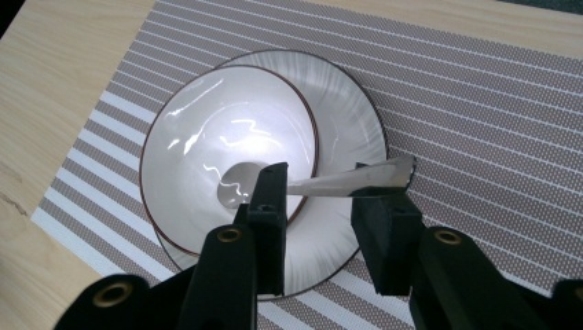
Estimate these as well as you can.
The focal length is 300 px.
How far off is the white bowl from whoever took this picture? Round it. about 8 in
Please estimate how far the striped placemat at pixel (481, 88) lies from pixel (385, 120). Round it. about 3 in
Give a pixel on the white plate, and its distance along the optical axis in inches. (348, 103), 8 in
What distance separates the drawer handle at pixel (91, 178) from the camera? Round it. There isn't a drawer handle in this view.
